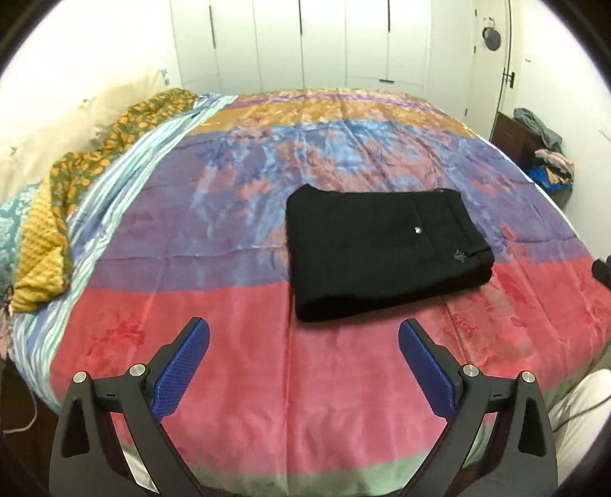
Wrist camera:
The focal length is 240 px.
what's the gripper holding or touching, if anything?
nothing, jaws are empty
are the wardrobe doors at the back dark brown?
No, the wardrobe doors at the back are white.
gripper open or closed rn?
open
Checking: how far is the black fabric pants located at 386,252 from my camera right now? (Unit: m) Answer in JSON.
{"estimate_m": 0.291}
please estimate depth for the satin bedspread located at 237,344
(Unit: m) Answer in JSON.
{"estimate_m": 0.259}
